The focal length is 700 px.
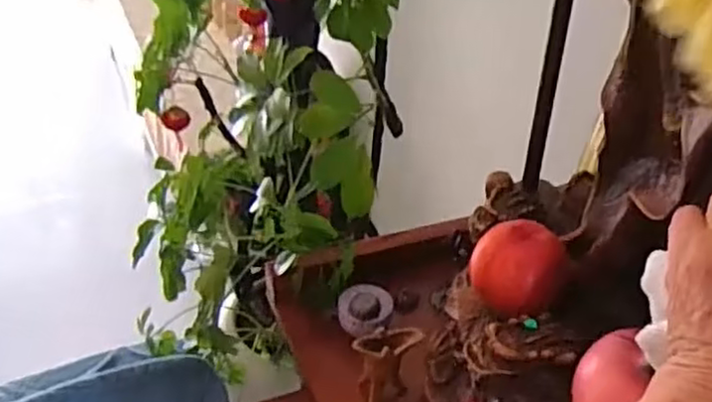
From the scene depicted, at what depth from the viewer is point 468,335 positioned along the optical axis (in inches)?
21.69

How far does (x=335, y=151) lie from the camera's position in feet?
2.30

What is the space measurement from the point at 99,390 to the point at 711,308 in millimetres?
678

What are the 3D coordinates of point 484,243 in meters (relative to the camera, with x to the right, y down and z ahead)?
(0.096, 0.032, 0.518)

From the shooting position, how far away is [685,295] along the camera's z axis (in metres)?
0.30

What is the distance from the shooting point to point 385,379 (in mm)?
653

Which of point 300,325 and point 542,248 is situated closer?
point 542,248

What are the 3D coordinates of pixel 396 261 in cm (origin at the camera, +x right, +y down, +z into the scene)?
(4.5, 6.8, 77.6)

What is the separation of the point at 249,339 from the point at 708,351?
991 mm

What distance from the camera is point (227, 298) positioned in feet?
4.39

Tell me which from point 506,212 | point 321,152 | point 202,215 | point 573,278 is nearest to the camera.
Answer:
point 573,278

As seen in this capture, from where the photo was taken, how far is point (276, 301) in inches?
29.77

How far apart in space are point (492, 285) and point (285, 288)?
0.29m

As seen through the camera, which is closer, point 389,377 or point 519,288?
point 519,288

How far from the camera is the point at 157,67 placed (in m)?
1.06

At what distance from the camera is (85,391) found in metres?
0.78

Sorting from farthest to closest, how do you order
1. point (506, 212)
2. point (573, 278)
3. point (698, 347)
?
point (506, 212) > point (573, 278) > point (698, 347)

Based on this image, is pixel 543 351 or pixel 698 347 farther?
pixel 543 351

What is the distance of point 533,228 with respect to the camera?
0.52 metres

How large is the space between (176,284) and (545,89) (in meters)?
0.58

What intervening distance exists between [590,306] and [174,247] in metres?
0.59

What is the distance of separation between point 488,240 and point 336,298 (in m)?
0.25

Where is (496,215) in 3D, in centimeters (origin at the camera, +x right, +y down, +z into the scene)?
(12.4, 1.3, 61.1)
